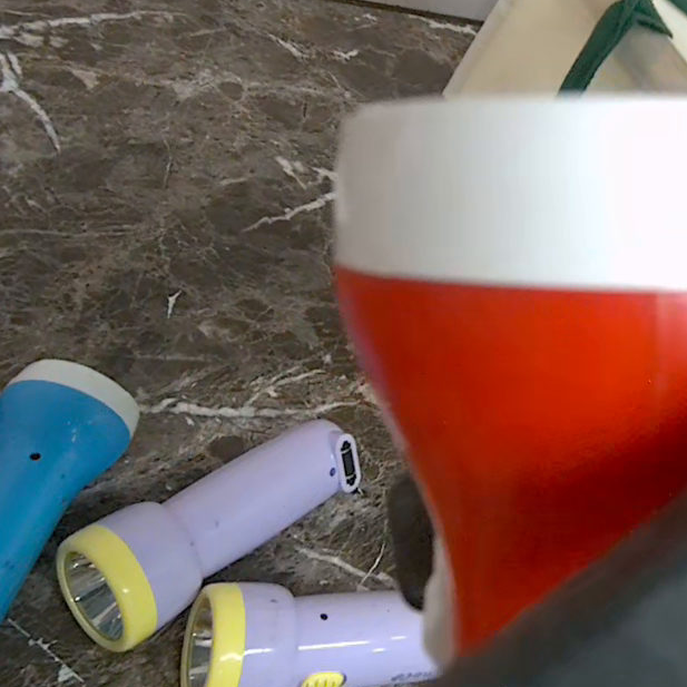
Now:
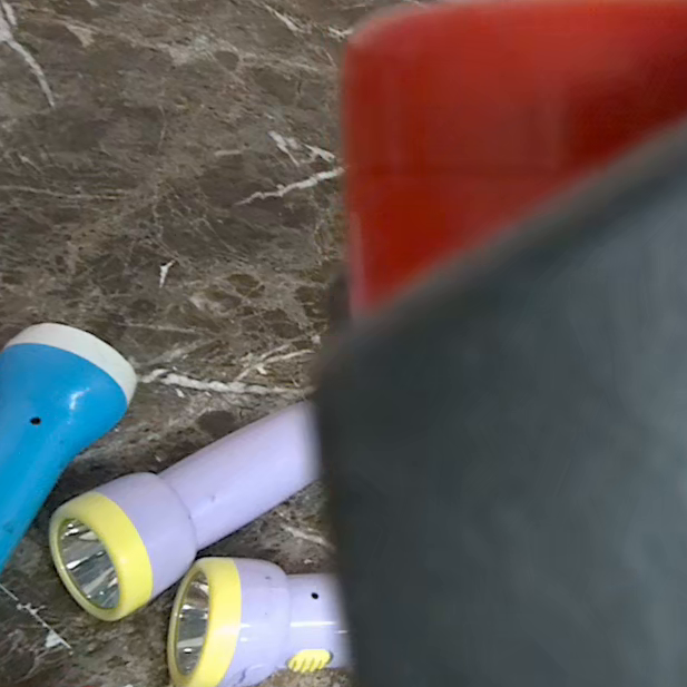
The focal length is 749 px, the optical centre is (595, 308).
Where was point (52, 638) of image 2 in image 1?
[65, 672]
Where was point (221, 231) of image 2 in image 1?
[228, 258]
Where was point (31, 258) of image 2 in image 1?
[39, 298]
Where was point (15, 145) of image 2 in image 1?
[21, 189]
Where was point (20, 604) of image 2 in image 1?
[32, 639]
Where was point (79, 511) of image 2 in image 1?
[82, 544]
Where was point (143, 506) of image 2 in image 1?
[144, 536]
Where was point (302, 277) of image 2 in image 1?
[311, 298]
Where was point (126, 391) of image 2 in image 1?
[129, 422]
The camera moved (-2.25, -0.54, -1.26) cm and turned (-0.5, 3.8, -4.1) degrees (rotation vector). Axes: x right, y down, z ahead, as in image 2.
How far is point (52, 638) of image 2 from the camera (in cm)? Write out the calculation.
Match in image 1: (65, 672)
Lens distortion: small, but non-square pixels can throw off triangulation
Depth by eye ~ 27.9 cm
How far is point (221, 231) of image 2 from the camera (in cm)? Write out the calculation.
Match in image 1: (228, 258)
Lens distortion: small
Corrected for the turn = (228, 258) rotated by (0.5, -3.8, 4.1) degrees = (169, 221)
Shift in x = 169 - 221 = -52 px
Pixels from centre = 169 - 595 = -426 px
Depth = (focal length * move right - pixels from centre * move ahead) / shift = (749 * (-2.25) - (-426) * (-1.26)) / (-52) = (-1685.25 - 536.76) / (-52) = -2222.01 / (-52) = 42.7 cm
